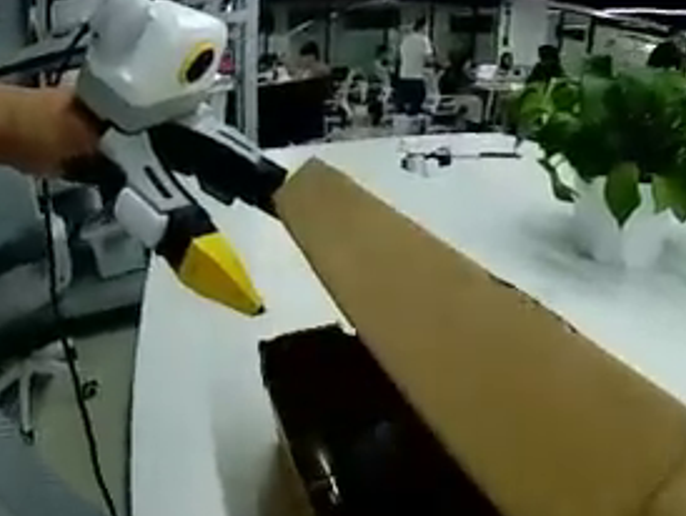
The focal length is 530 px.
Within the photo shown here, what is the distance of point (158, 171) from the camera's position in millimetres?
273

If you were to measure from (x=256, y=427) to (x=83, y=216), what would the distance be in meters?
2.590

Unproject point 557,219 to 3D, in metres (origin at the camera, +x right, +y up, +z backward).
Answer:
(0.371, 0.073, -0.871)

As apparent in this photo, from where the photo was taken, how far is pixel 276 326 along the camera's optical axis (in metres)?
0.575

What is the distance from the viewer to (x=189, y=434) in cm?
41.5

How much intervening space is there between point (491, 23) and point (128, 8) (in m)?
6.878

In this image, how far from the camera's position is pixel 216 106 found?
88.79 inches

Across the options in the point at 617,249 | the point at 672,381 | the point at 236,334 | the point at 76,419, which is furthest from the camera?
the point at 76,419

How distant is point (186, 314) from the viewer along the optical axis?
624 mm

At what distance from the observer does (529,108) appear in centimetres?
66.7

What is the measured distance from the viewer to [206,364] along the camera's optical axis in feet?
1.683

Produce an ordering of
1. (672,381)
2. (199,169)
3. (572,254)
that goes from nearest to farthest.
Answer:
(199,169) → (672,381) → (572,254)

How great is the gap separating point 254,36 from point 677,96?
72.25 inches

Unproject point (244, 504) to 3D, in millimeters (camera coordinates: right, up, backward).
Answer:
(-78, -164, -336)

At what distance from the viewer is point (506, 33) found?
6022mm

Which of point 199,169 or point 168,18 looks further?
point 199,169

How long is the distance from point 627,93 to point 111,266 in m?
2.358

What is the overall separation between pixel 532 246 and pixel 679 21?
243.15 inches

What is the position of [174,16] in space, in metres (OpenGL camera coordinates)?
(-0.102, 0.131, -0.261)

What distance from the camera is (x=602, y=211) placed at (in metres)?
0.647

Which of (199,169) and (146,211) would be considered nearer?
(146,211)

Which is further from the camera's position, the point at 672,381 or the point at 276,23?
the point at 276,23

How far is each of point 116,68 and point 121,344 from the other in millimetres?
2164
